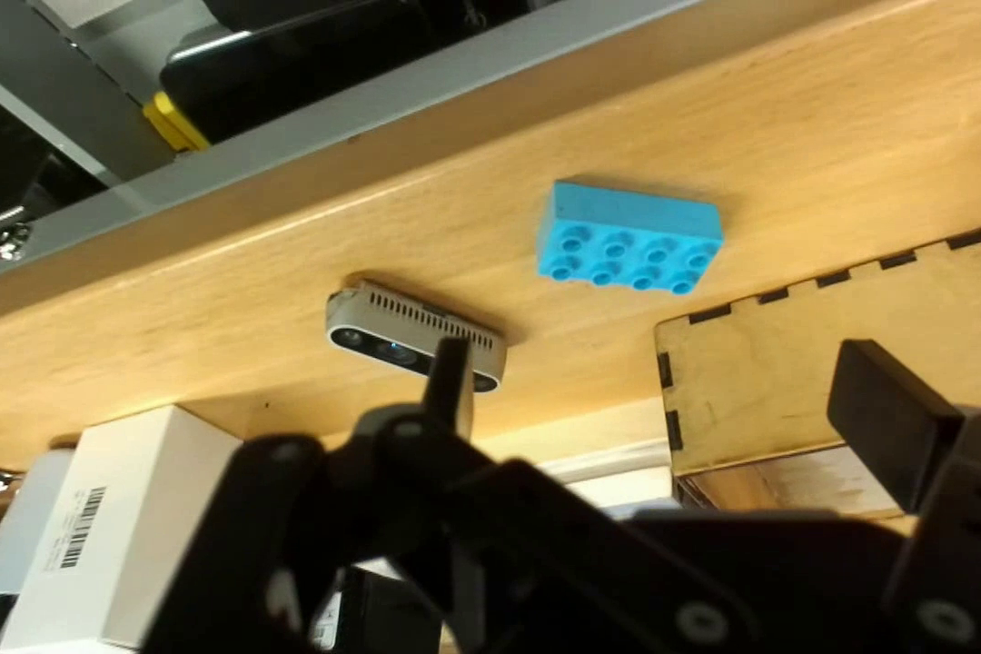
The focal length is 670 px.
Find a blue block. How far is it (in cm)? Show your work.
Pixel: (633, 238)
Edge pixels: (623, 286), (637, 192)
Size in pixels = √((637 − 623)² + (286 − 192)²) = 95 px
Physical size ≈ 3.6 cm
Depth = focal length × physical size ÷ size in pixels = 670 × 3.6 ÷ 95 = 25.4 cm
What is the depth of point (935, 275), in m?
0.269
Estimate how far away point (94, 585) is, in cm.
32.6
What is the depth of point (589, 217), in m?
0.236
